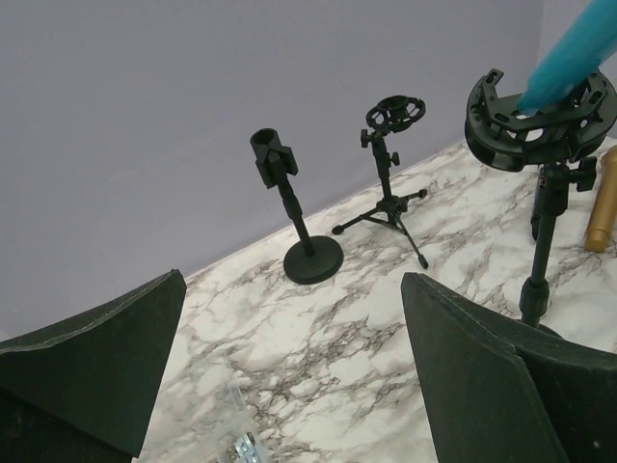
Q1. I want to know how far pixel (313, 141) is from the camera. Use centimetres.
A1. 71.5 centimetres

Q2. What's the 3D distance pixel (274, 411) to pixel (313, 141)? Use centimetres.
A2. 46.8 centimetres

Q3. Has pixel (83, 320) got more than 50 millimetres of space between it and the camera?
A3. Yep

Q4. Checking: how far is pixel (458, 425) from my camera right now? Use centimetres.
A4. 9.4 centimetres

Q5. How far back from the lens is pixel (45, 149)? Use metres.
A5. 0.552 metres

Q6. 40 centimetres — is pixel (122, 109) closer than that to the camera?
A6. Nope

